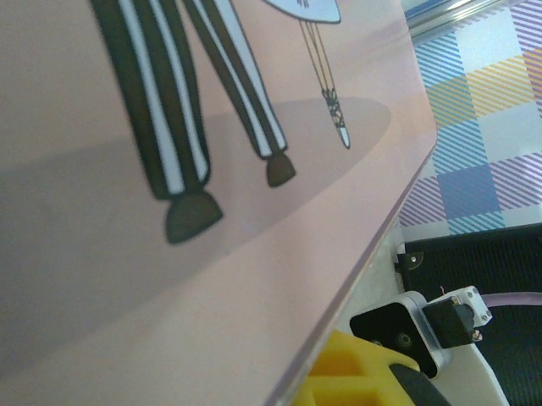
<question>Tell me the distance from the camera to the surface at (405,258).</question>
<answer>about 47.9 cm</answer>
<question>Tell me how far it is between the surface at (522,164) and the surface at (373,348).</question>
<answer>about 67.1 cm</answer>
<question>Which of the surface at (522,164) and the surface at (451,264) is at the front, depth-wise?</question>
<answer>the surface at (451,264)</answer>
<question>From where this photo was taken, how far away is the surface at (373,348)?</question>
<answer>about 6.8 cm</answer>
